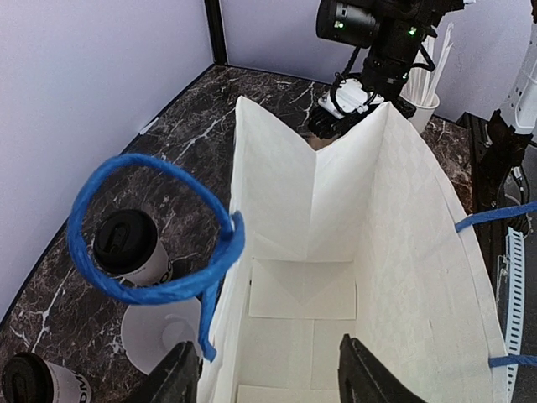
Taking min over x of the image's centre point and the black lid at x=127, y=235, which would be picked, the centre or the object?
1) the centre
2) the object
2
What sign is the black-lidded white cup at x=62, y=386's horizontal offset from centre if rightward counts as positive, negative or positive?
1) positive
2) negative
2
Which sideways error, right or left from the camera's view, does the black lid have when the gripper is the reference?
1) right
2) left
2
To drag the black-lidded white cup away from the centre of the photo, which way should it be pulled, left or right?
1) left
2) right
1
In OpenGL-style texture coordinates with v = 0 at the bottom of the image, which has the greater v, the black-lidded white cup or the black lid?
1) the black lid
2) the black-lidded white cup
1
